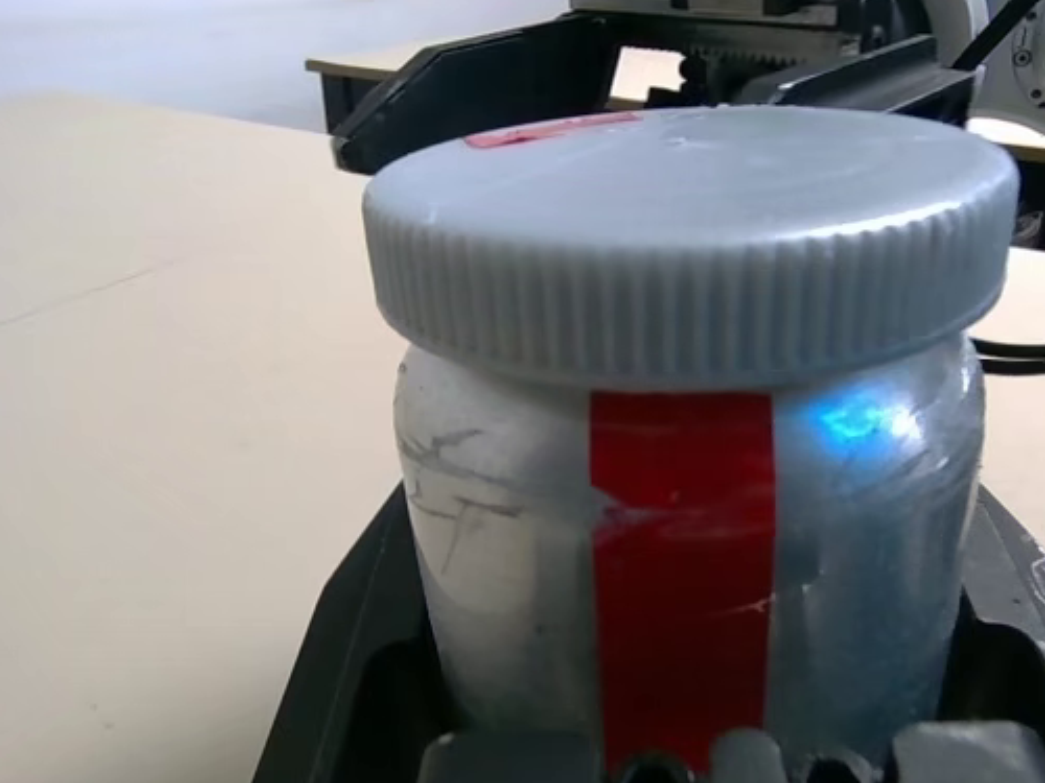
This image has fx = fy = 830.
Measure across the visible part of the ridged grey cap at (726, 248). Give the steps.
Actual span ≈ 5.2 cm
Edge pixels: (368, 248), (1006, 248)
Span in pixels = 1006 - 368 = 638 px
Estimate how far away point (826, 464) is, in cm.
6.3
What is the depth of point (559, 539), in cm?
6.6
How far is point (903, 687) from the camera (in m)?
0.076
